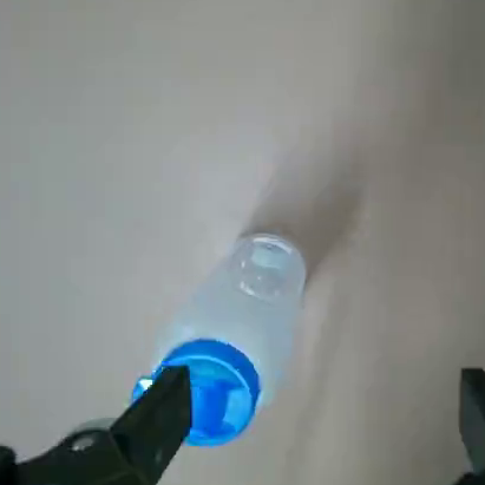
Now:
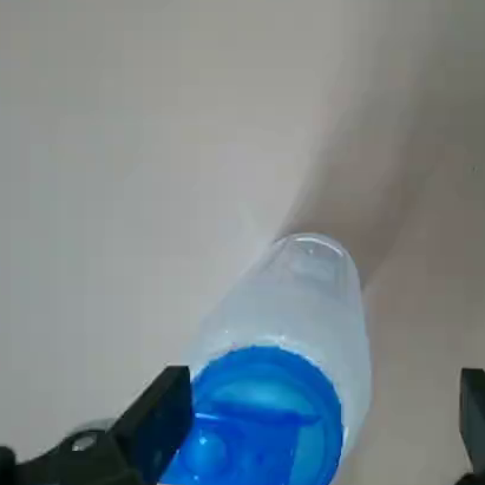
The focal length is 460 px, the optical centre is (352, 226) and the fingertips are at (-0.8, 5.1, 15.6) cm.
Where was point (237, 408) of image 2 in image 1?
[205, 383]
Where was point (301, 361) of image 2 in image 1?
[233, 351]
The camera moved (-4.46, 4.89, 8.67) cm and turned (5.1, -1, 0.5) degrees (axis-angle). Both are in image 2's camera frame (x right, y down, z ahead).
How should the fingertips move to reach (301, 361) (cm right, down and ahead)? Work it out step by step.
Same point in image 1: (233, 351)
Lens distortion: small
Without the rotation = (233, 351) rotated by (-5.1, 1, -0.5) degrees = (240, 397)
Disparity in x = 240 − 301 = -61 px
Pixels from centre = 240 − 352 = -112 px
Depth = (focal length × move right − pixels from centre × move ahead) / disparity = (460 × (-4.46) − (-112) × 8.67) / (-61) = (-2051.6 − (-971.04)) / (-61) = -1080.56 / (-61) = 17.7 cm
Right of the camera = (x − centre x) × depth / focal length = (301 − 352) × 17.7 / 460 = -2.0 cm
Down from the camera = (y − centre y) × depth / focal length = (361 − 226) × 17.7 / 460 = 5.2 cm
From the fingertips = (right, down, depth) − fingertips = (-2.0, 5.2, 17.7) − (-0.8, 5.1, 15.6) = (-1.2, 0.1, 2.1) cm
Would the fingertips close on that exact spot? no
